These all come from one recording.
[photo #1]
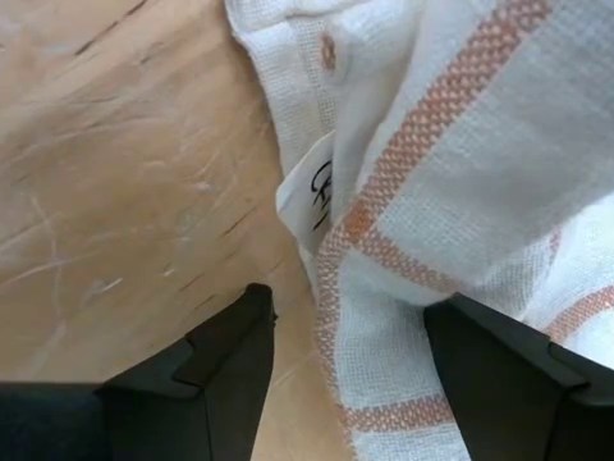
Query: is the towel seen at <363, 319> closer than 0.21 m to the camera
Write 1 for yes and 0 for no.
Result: 1
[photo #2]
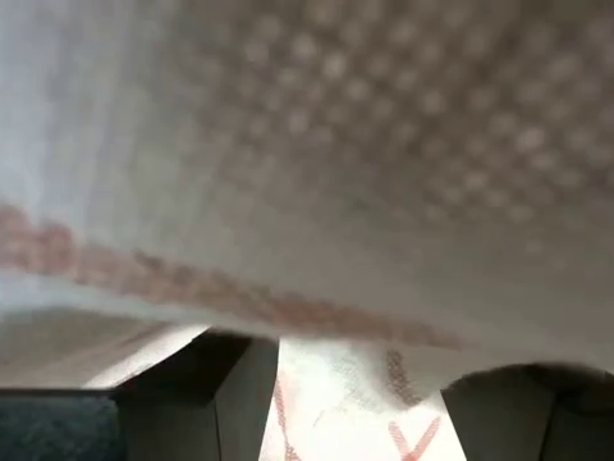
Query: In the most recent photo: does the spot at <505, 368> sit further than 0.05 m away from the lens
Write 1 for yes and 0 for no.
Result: 1
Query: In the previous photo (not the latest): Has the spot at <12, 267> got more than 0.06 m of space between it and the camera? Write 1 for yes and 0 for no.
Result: 1
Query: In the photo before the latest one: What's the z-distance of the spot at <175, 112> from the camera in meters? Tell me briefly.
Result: Close to 0.086 m.
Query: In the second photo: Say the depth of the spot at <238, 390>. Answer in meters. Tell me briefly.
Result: Depth: 0.068 m.
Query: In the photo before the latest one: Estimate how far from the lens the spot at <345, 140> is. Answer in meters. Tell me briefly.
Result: 0.094 m, roughly.
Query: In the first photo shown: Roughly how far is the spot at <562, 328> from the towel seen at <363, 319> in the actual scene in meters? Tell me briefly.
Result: About 0.065 m.
